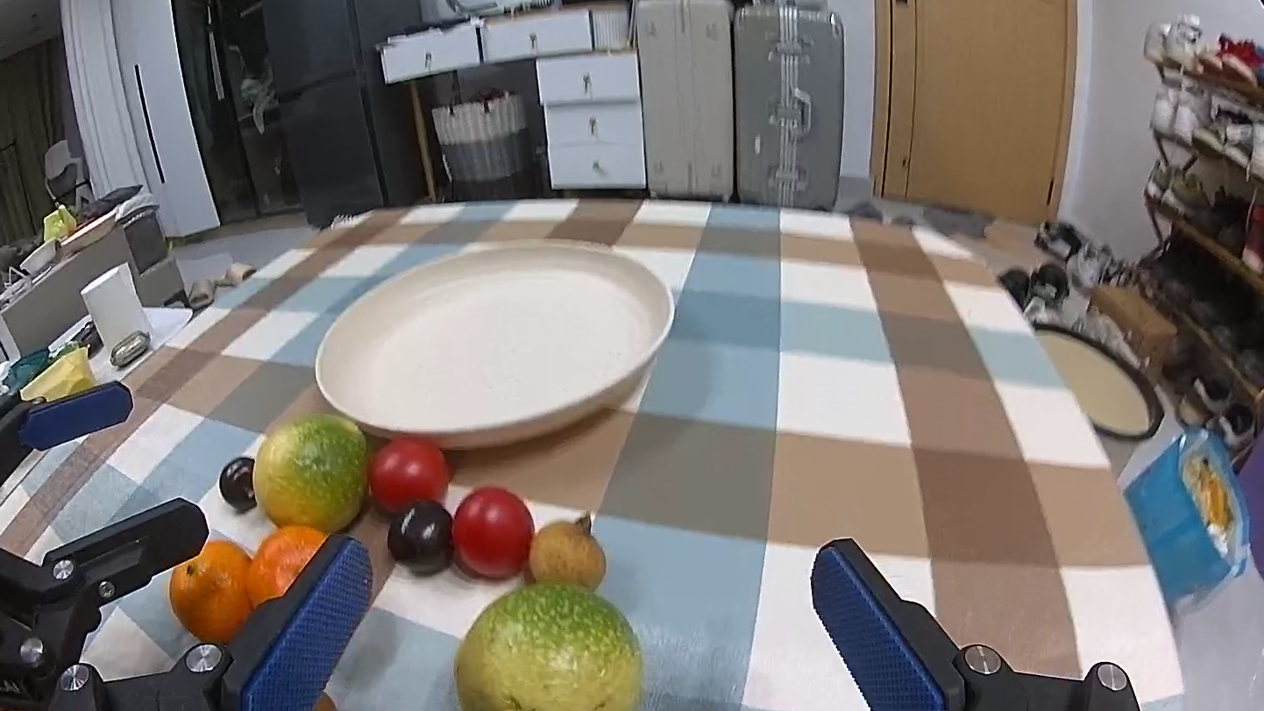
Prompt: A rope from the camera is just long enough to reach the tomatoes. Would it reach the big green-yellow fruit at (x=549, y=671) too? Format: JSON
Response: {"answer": "yes"}

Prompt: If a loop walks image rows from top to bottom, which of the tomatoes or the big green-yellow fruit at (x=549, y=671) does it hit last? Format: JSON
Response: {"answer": "the big green-yellow fruit"}

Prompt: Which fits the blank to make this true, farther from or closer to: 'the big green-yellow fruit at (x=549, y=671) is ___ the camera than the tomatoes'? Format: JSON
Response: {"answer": "closer to"}

